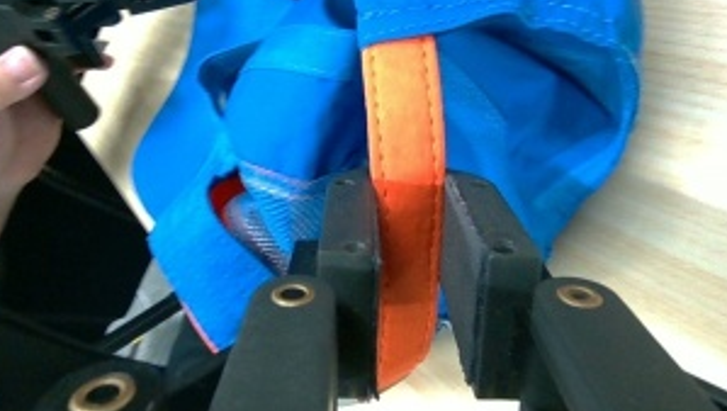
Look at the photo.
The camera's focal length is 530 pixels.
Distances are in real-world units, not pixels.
point-to-point distance the spot at pixel (694, 62)–the spot at pixel (528, 62): 1.5 inches
point-to-point distance the spot at pixel (6, 375)–the orange strap seen at (404, 96): 18.1 inches
point-to-point distance the spot at pixel (720, 86)–the spot at pixel (399, 54): 2.7 inches
point-to-point distance the spot at pixel (412, 224)–the spot at pixel (1, 57): 9.5 inches
the orange strap seen at (404, 96) camera depth: 3.8 inches
range to the spot at pixel (694, 62): 4.6 inches
the spot at pixel (412, 224)-the spot at pixel (1, 57) closer to camera: the spot at pixel (412, 224)
closer: the spot at pixel (528, 62) or the spot at pixel (6, 375): the spot at pixel (528, 62)
